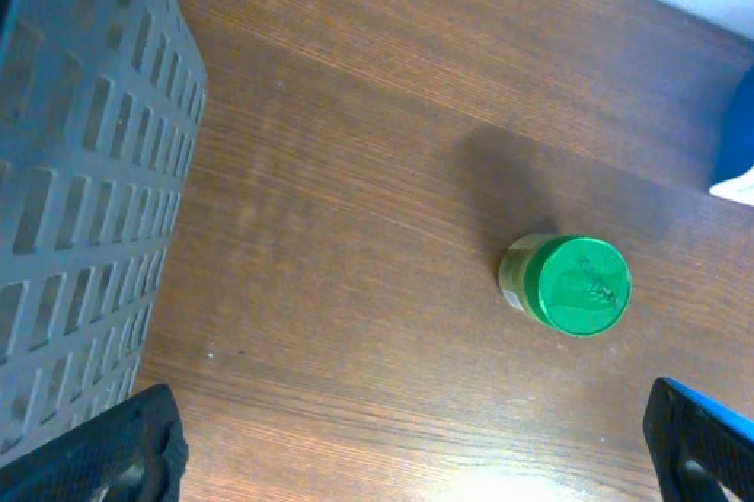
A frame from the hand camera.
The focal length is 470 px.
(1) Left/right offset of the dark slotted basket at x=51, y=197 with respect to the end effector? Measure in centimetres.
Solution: left by 12.1 cm
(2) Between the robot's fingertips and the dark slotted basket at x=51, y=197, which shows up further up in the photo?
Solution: the dark slotted basket at x=51, y=197
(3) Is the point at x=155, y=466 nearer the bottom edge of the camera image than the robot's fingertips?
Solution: yes
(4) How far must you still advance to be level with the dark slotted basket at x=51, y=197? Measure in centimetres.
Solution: 7.5 cm
